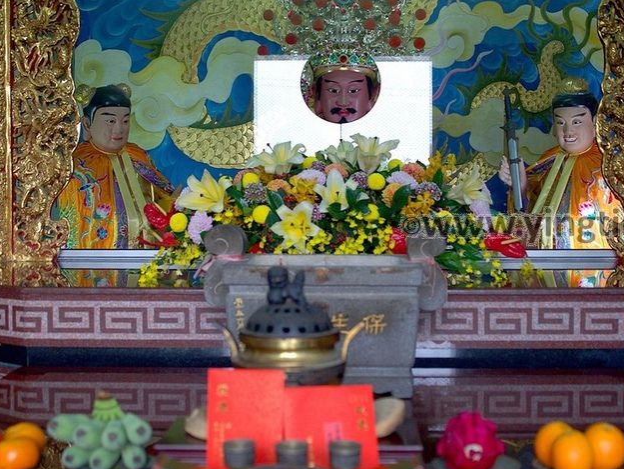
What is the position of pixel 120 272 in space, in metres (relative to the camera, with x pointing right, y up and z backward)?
(-0.89, -0.18, -4.71)

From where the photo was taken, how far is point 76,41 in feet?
16.6

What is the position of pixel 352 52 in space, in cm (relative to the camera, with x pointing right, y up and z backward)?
(21, 93, -515)

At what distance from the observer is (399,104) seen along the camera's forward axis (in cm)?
514

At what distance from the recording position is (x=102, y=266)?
5.02 meters

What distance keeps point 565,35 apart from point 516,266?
4.11 ft

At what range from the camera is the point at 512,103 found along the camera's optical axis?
16.7 feet

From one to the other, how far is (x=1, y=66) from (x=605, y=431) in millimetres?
3933

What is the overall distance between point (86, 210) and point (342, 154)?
210 cm

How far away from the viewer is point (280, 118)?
5.17m

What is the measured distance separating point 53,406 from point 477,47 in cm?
319

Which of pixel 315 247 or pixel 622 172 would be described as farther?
pixel 622 172

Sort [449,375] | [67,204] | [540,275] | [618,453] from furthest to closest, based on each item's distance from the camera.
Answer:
[67,204], [540,275], [449,375], [618,453]

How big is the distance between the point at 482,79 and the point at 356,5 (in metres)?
0.74

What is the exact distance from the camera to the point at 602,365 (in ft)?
10.7

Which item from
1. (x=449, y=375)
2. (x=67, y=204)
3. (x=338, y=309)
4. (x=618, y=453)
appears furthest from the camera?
(x=67, y=204)

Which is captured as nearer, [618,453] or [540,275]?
[618,453]

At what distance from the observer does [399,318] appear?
2.56 m

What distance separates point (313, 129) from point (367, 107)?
0.98 ft

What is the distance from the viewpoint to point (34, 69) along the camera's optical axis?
5001mm

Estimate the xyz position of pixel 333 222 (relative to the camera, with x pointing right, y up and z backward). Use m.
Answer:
(0.07, 0.04, -3.16)

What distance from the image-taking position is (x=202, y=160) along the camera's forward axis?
518 centimetres
